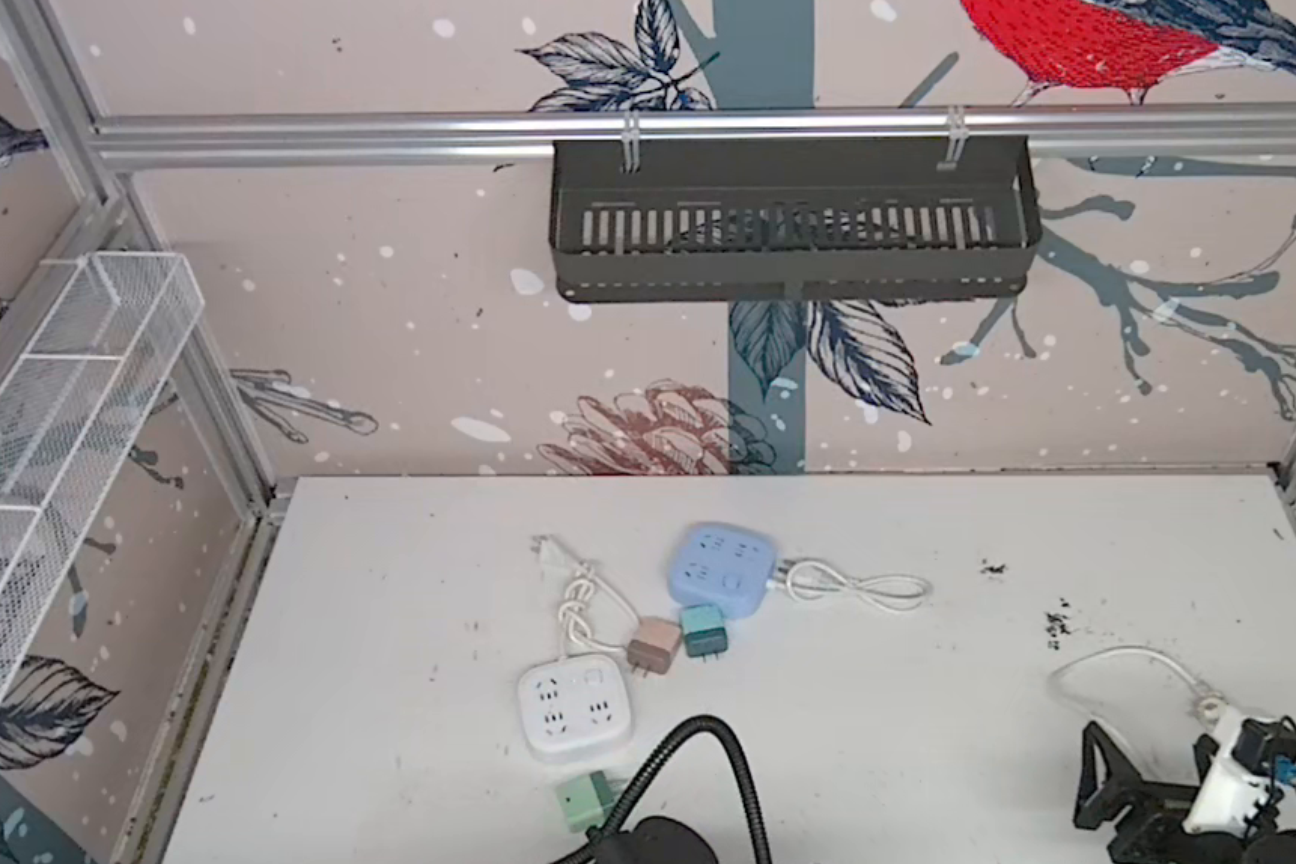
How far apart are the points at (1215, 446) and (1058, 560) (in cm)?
26.1
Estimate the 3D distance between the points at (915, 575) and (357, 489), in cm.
63.4
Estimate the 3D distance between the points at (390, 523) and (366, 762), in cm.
30.9
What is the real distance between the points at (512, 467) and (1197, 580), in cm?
76.2
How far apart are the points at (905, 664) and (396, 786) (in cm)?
49.5
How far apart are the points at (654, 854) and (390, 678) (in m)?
0.539
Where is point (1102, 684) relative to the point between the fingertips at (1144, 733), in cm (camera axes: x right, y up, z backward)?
4.2, 1.7, -21.5
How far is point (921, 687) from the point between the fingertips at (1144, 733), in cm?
25.4
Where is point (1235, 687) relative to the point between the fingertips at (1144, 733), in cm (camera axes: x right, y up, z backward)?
16.6, 1.5, -20.4
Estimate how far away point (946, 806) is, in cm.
97.7
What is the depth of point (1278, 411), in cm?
121.6
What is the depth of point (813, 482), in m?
1.277
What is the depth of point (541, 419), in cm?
121.9
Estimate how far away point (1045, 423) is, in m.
1.228
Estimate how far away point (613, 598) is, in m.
1.118
